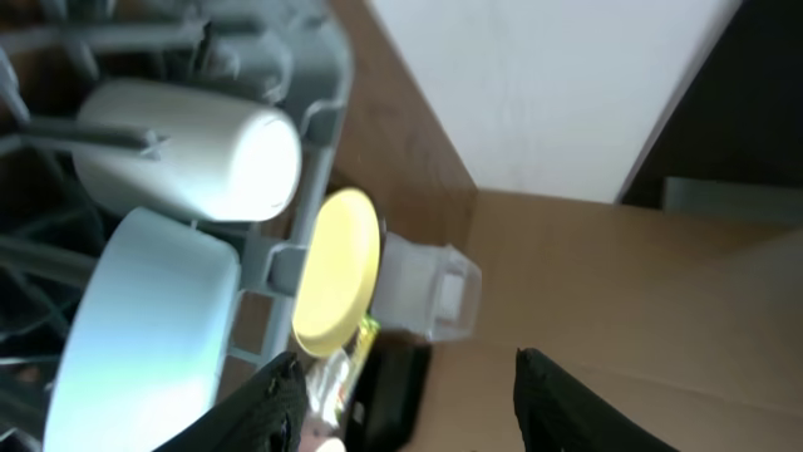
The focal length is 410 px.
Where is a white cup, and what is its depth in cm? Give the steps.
Location: (221, 177)
Edges: (180, 218), (195, 89)
Apparent size = √((195 − 180)² + (218 − 89)²) = 130 px
True size ≈ 6.2 cm
Depth = focal length × true size ÷ apparent size = 410 × 6.2 ÷ 130 = 19.6 cm
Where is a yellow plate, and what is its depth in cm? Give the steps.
Location: (339, 278)
Edges: (318, 355), (361, 192)
Apparent size = √((361 − 318)² + (355 − 192)²) = 169 px
True size ≈ 18.9 cm
Depth = focal length × true size ÷ apparent size = 410 × 18.9 ÷ 169 = 45.9 cm
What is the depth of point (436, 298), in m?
0.553
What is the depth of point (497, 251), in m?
1.100
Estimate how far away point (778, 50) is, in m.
0.455
